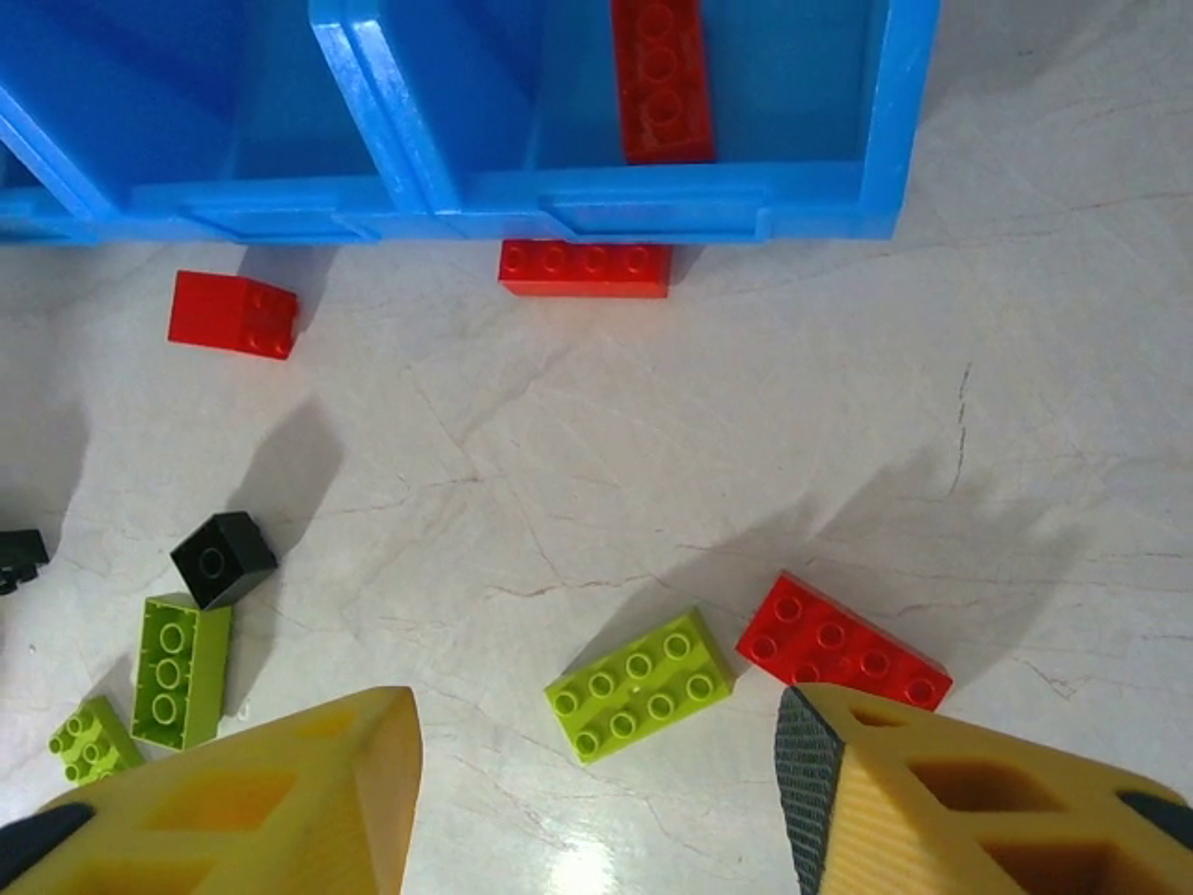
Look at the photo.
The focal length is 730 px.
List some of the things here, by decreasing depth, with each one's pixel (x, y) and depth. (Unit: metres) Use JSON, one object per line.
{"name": "green toy brick", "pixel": [92, 744], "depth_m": 0.347}
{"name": "green toy brick", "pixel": [183, 649], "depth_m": 0.324}
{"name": "black toy brick", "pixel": [226, 556], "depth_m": 0.314}
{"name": "red toy brick", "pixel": [243, 314], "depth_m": 0.306}
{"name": "blue plastic bin", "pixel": [142, 118], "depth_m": 0.298}
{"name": "red toy brick", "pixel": [526, 267], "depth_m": 0.279}
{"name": "blue plastic bin", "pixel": [504, 114], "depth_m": 0.272}
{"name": "red toy brick", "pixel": [660, 58], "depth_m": 0.264}
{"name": "green toy brick", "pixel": [673, 672], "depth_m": 0.262}
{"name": "red toy brick", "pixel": [798, 634], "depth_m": 0.249}

